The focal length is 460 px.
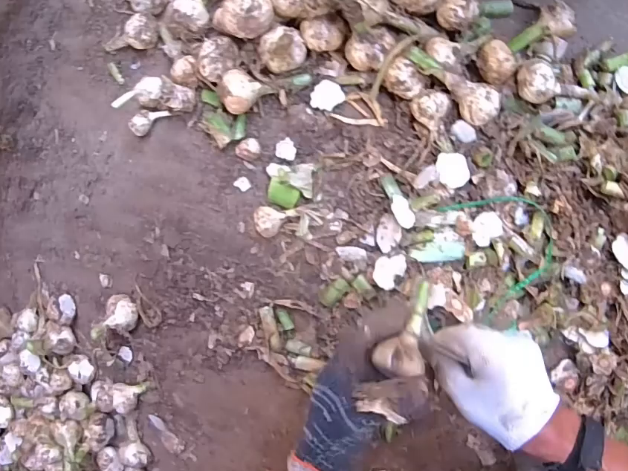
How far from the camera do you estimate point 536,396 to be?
0.320 m

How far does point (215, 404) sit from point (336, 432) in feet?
1.120

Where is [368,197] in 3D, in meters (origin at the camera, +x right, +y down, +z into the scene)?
(0.063, -0.044, 0.530)

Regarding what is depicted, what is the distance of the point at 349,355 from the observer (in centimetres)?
37.9

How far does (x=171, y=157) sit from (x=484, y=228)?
0.413 metres

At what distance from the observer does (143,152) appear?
0.616 metres

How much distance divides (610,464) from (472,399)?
0.136m

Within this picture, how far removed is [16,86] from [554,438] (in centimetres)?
95.2

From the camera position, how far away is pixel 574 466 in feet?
0.953

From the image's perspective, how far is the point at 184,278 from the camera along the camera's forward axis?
2.001ft

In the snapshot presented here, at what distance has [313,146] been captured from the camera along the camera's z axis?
0.545 m

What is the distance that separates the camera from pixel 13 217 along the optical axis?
0.711m

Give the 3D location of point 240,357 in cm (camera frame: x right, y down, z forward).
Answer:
(-10.0, 16.4, 59.8)

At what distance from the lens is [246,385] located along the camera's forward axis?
60.8cm

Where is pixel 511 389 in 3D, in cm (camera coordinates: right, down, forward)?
(15.1, 11.9, 31.5)

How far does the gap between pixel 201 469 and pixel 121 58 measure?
652 millimetres

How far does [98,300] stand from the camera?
25.95 inches

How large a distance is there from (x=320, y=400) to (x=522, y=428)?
17.0 centimetres
